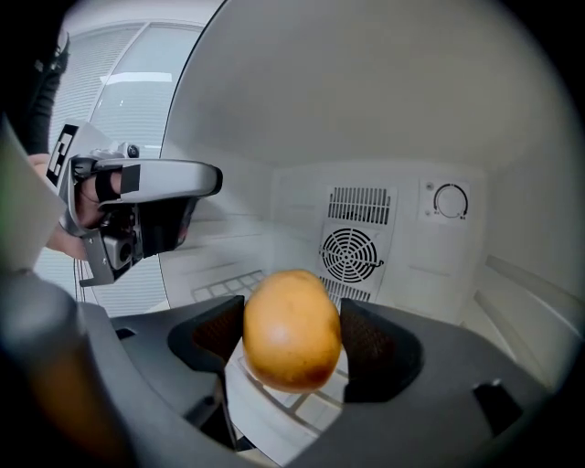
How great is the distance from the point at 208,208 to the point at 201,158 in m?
0.076

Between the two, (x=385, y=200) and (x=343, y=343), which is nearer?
(x=343, y=343)

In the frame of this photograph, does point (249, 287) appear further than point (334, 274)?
Yes

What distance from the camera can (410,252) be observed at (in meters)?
0.142

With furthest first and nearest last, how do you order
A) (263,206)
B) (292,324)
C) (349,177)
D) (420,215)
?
(263,206), (349,177), (420,215), (292,324)

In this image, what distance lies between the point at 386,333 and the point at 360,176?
0.189 meters

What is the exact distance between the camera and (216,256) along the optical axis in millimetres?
214

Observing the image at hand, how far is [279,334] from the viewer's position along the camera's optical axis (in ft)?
0.199

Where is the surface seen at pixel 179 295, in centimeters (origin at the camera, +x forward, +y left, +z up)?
(17.2, 17.9, -10.3)

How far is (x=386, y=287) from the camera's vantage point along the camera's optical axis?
0.532 ft

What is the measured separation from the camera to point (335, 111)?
89 mm

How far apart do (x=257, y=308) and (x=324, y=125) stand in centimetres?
15.9

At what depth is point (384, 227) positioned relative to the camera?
0.163 m

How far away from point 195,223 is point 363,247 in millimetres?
242

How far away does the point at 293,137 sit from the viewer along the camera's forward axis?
0.143 meters

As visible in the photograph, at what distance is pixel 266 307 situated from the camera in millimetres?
70

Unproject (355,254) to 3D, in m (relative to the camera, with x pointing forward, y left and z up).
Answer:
(0.178, -0.086, -0.032)

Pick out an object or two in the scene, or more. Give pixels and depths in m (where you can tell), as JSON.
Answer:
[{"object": "wire shelf", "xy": [274, 416]}, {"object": "orange-yellow fruit", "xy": [290, 320], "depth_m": 0.064}, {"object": "dial", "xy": [449, 200]}, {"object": "fan grille", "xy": [353, 253], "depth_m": 0.180}]
